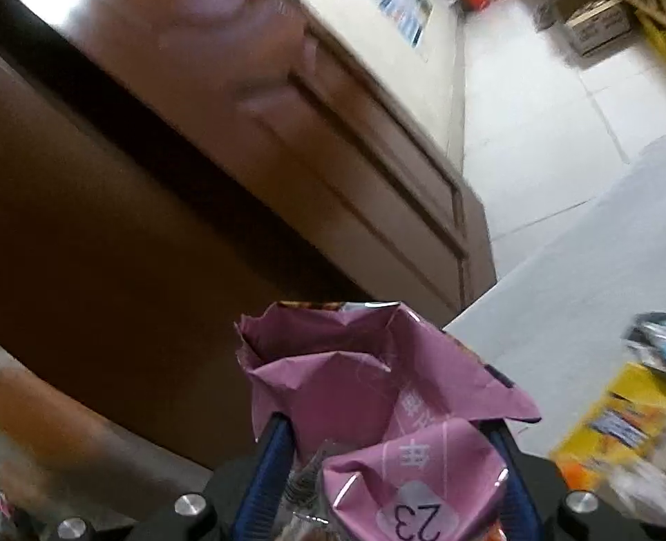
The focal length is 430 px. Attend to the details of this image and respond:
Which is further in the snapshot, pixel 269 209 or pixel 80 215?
pixel 269 209

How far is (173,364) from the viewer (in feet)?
1.26

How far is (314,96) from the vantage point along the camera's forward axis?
760mm

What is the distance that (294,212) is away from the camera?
547 millimetres

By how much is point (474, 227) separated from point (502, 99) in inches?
37.10

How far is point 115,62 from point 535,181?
1.17 metres

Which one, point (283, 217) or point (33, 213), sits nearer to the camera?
point (33, 213)

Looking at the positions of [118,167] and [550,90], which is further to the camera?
[550,90]

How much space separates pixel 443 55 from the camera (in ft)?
6.84

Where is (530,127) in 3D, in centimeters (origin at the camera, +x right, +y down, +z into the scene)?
(71.1, -55.1, 139.1)

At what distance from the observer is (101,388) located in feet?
1.06

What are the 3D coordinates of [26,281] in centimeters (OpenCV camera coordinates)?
(-27.3, 0.1, 30.3)

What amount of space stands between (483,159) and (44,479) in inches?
61.75

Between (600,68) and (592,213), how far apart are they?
138.2cm

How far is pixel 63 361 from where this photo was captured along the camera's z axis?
0.999 ft

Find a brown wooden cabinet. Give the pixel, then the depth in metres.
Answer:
(183, 109), 0.466 metres

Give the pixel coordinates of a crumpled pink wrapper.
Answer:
(390,392)

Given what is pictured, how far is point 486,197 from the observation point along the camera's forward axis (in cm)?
131.8

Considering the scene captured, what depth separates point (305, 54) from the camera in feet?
2.70
